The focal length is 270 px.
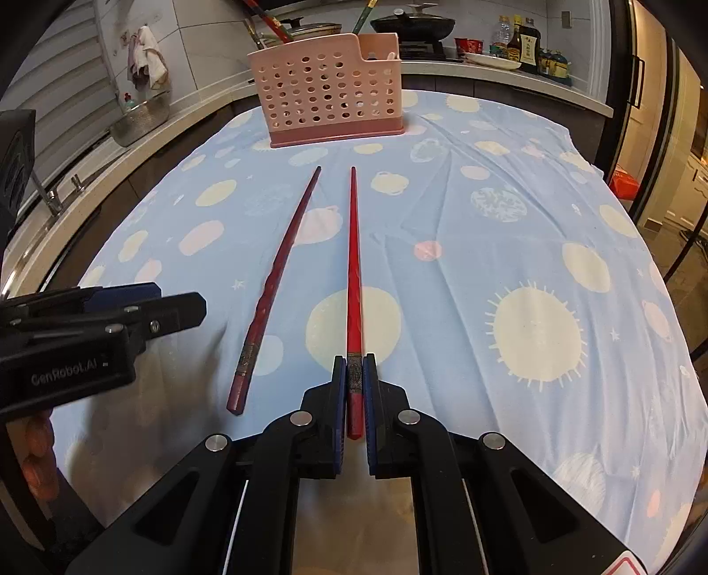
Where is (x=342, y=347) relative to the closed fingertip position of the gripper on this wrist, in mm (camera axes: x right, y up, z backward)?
(-8, 10, -12)

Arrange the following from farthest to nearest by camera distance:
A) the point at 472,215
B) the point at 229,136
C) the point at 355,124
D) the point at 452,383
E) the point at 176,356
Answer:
the point at 229,136 → the point at 355,124 → the point at 472,215 → the point at 176,356 → the point at 452,383

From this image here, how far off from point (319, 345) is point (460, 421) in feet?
0.267

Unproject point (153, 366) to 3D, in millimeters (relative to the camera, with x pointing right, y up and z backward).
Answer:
(-135, -46, -143)

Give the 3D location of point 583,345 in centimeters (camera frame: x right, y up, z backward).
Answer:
(13.5, -2.8, -11.9)

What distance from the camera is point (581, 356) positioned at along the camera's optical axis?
0.116 meters

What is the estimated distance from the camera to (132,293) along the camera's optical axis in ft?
0.443

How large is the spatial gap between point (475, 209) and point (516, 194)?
0.057 meters

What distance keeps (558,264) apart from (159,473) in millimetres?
288

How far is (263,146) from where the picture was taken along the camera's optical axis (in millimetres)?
333

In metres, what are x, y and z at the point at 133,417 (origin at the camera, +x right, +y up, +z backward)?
(-0.143, -0.077, -0.121)

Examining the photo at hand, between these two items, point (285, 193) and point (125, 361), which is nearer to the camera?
point (125, 361)

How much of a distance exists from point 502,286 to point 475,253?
30mm

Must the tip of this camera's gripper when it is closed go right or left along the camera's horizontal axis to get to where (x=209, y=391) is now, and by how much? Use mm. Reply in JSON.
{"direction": "left", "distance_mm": 82}

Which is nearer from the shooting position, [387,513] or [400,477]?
[400,477]

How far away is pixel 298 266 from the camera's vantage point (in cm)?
17.9

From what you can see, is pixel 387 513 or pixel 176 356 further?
pixel 176 356

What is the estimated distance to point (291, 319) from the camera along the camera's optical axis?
155 mm

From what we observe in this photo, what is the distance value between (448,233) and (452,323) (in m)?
0.074

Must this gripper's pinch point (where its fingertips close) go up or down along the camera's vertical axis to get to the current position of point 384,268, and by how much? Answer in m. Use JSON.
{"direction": "up", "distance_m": 0.055}

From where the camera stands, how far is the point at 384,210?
8.09 inches

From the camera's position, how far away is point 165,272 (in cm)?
19.8

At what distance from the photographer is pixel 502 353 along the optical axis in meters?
0.127

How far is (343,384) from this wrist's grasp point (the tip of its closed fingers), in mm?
32

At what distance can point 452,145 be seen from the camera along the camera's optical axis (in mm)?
273

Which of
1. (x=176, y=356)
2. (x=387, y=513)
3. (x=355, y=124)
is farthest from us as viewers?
(x=355, y=124)

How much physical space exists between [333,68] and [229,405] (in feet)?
1.126
